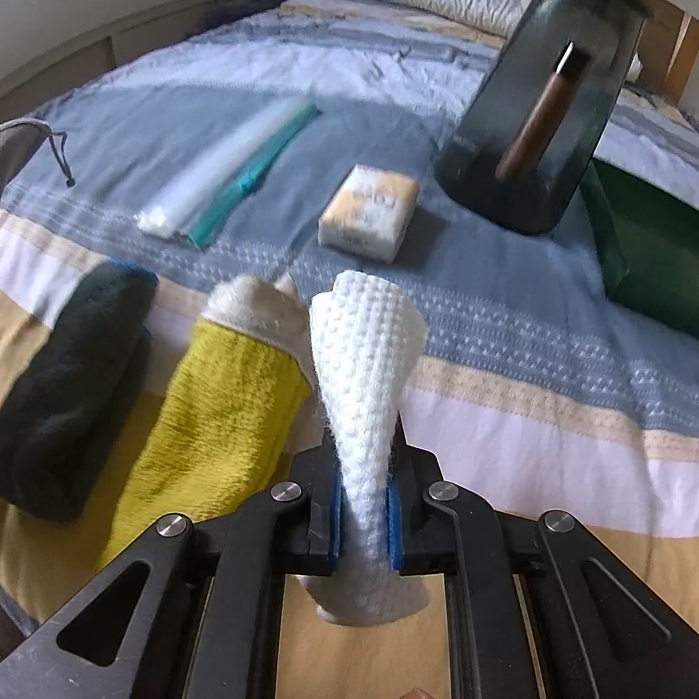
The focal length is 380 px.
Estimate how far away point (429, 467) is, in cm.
8.9
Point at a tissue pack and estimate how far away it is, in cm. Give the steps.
Pixel: (372, 212)
Opposite edges: (331, 200), (408, 224)
Size in pixels = √((408 - 331)² + (224 - 200)²) = 81 px
Actual size ≈ 5.5 cm
Distance from the camera = focal length · actual size / size in pixels = 380 · 5.5 / 81 = 25.8 cm
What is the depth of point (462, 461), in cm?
17.7
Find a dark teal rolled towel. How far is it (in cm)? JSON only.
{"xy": [63, 394], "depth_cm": 14.5}
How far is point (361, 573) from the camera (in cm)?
7.5
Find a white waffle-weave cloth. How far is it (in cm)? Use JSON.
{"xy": [365, 370], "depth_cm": 10.3}
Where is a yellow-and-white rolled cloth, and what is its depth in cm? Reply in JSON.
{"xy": [227, 376], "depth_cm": 15.4}
